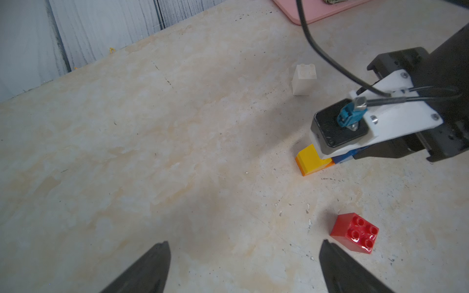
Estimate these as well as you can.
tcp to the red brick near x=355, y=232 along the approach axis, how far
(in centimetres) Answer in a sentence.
Looking down the gripper's axis, the fingertips are behind the red brick near x=355, y=232 by 7 cm.
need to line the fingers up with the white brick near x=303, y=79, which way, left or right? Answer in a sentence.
In the photo, the white brick near x=303, y=79 is found to the right of the gripper.
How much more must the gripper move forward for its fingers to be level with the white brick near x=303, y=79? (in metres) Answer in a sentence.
Depth-wise, along the approach, the white brick near x=303, y=79 lies in front of the fingers by 0.24 m.
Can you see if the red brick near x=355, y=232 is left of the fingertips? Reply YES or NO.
NO.
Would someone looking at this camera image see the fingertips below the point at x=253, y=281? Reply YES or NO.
NO.
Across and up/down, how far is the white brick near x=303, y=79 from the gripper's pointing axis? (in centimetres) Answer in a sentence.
Aligning the claw with the white brick near x=303, y=79 in the gripper frame takes 11 cm right and 7 cm up.
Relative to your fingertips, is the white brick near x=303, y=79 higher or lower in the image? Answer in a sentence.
In the image, the white brick near x=303, y=79 appears higher than the fingertips.
